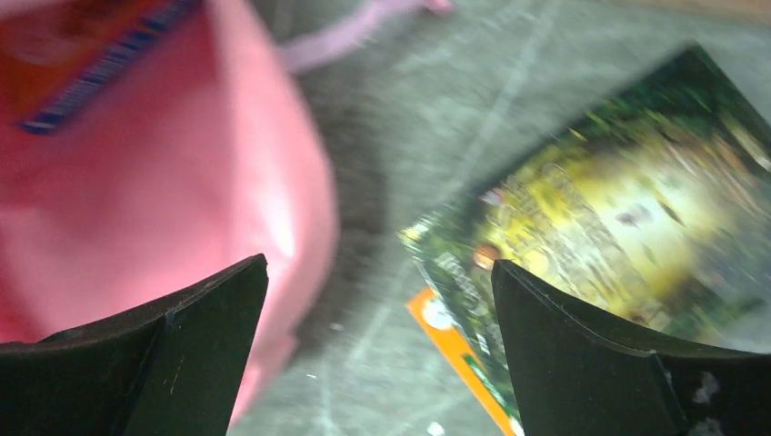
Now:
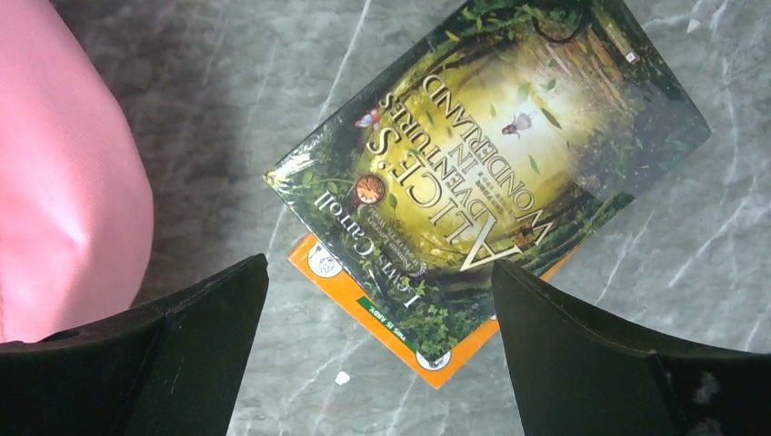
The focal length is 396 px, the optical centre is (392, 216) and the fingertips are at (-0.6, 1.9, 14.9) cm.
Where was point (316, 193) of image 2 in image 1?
[439, 252]
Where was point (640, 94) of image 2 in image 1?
out of view
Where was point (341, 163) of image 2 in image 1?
[464, 230]
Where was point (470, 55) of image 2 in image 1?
[591, 150]
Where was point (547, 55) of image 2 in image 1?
[670, 155]
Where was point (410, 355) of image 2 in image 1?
[505, 420]
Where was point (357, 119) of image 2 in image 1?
[482, 195]
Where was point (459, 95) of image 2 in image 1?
[578, 184]
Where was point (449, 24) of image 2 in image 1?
[572, 121]
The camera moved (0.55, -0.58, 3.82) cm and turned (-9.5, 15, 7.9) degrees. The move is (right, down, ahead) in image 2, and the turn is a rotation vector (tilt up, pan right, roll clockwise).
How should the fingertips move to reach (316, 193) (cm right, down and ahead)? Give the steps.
Same point in image 1: (439, 252)
Lens distortion: small
With the camera's turn undone = (439, 252) rotated by (9.5, -15, -7.9) degrees = (335, 186)
Parallax in x = 335 − 316 = 19 px
Pixels from centre = 335 − 392 = -57 px
Depth = (focal length × move right − pixels from centre × move ahead) ÷ parallax = (396 × 0.55 − (-57) × 3.82) ÷ 19 = (217.8 − (-217.74)) ÷ 19 = 435.54 ÷ 19 = 22.9 cm
Right of the camera = (x − centre x) × depth ÷ focal length = (316 − 392) × 22.9 ÷ 396 = -4.4 cm
Down from the camera = (y − centre y) × depth ÷ focal length = (193 − 216) × 22.9 ÷ 396 = -1.3 cm
From the fingertips = (right, down, depth) − fingertips = (-4.4, -1.3, 22.9) − (-0.6, 1.9, 14.9) = (-3.8, -3.2, 8.0) cm
Would the fingertips close on that exact spot? no
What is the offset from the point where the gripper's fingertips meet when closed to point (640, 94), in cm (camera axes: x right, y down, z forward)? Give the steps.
Same point in image 1: out of view, so can't triangulate
Depth ≈ 22.3 cm
Right of the camera = (x − centre x) × depth ÷ focal length = (640 − 392) × 22.3 ÷ 396 = 14.0 cm
Down from the camera = (y − centre y) × depth ÷ focal length = (94 − 216) × 22.3 ÷ 396 = -6.9 cm
From the fingertips = (right, down, depth) − fingertips = (14.0, -6.9, 22.3) − (-0.6, 1.9, 14.9) = (14.6, -8.8, 7.4) cm
Would the fingertips close on that exact spot? no
